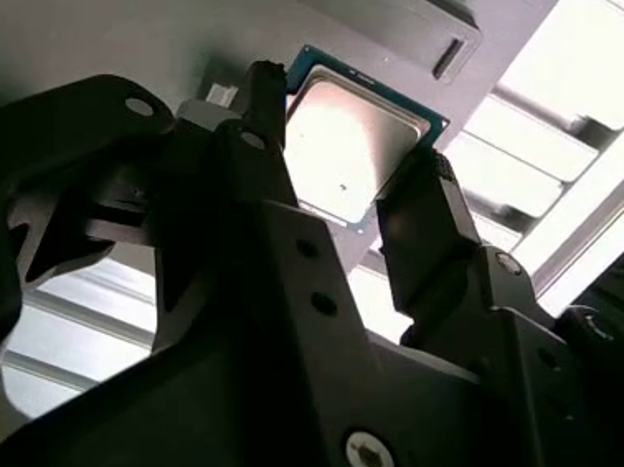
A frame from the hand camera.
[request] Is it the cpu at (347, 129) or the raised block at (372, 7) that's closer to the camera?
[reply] cpu
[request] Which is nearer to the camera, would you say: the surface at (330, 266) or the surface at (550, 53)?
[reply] surface at (330, 266)
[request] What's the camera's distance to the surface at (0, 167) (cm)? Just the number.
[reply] 8.3
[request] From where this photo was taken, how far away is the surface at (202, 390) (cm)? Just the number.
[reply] 7.2
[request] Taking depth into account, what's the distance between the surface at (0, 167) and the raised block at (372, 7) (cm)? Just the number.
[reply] 11.6
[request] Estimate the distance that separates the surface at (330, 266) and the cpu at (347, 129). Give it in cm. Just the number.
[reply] 6.4
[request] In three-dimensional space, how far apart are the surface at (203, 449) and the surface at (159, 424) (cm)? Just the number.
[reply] 0.5
